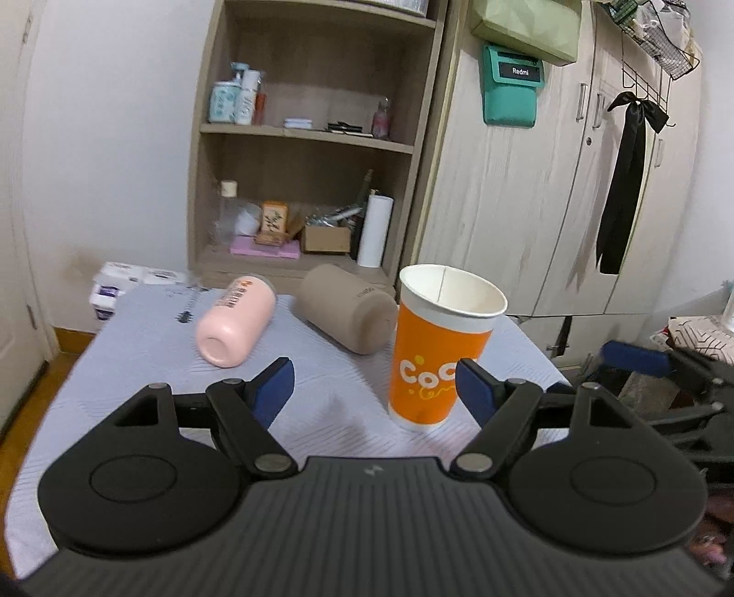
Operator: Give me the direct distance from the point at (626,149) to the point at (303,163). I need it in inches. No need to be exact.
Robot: A straight line from the point at (626,149) to the point at (303,163) would be 34in long.
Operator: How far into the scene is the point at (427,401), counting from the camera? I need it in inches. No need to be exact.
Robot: The point at (427,401) is at a depth of 11in.
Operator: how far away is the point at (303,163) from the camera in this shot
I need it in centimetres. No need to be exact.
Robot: The depth of the point at (303,163) is 91cm.
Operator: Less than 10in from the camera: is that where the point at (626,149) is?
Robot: No.
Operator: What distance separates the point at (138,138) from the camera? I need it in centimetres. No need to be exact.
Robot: In camera coordinates, the point at (138,138) has a depth of 82cm.
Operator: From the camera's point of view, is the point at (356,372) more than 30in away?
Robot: No.
